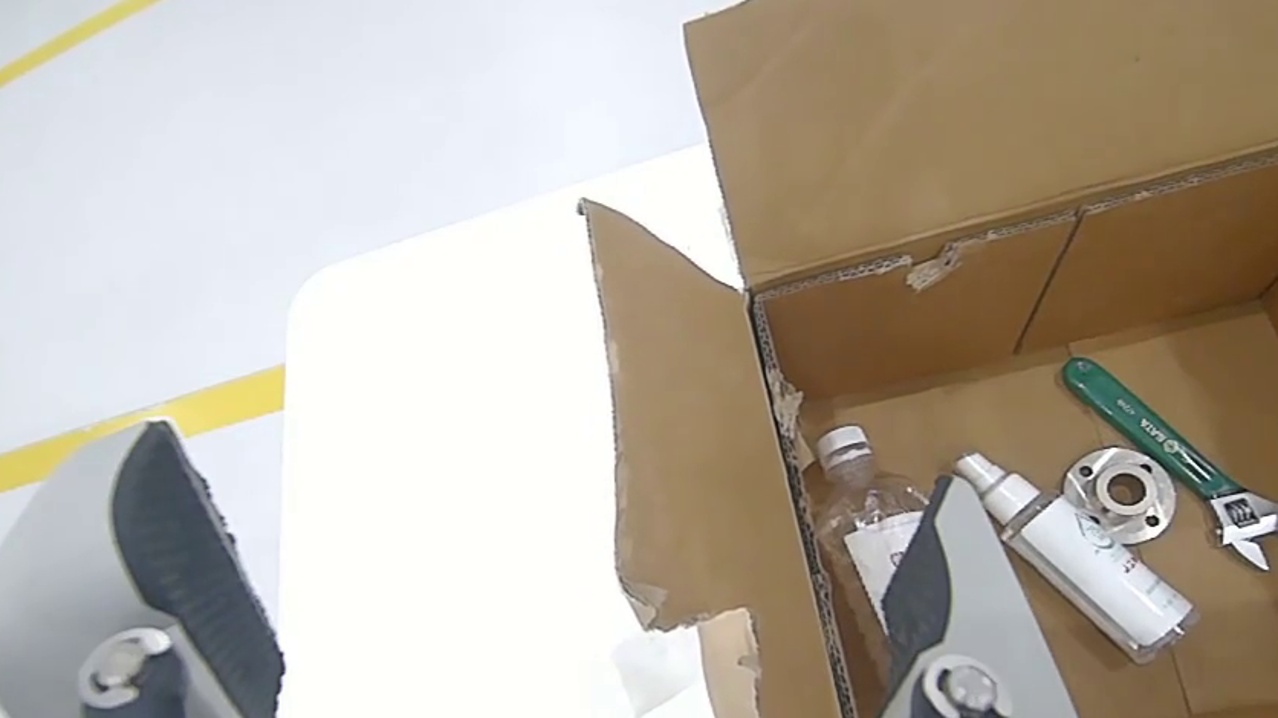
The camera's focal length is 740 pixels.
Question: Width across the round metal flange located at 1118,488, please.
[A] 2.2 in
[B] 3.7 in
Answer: [A]

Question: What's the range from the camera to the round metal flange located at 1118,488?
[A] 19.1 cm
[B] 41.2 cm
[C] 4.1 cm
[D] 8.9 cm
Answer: [B]

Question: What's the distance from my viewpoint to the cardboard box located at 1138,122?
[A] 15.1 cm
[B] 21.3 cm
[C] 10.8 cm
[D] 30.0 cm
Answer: [D]

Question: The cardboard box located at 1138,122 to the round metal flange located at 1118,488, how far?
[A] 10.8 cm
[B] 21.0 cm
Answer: [B]

